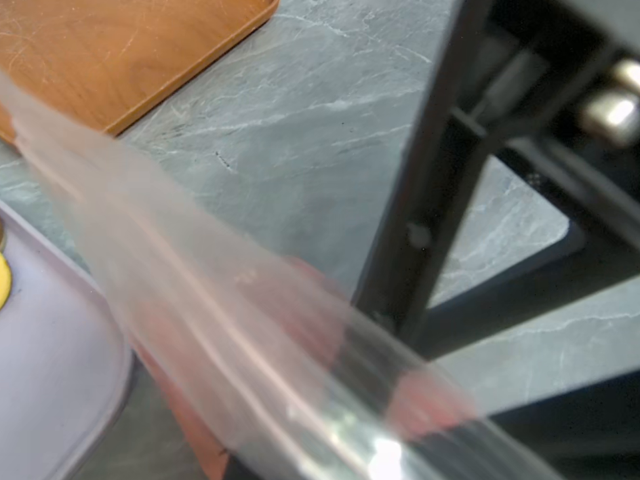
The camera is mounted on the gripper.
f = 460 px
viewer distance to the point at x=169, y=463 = 0.16 m
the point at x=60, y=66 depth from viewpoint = 0.26 m
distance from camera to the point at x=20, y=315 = 0.18 m
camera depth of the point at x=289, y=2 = 0.33 m
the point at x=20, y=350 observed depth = 0.17 m
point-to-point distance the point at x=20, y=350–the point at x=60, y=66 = 0.18 m
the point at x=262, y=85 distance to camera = 0.28 m
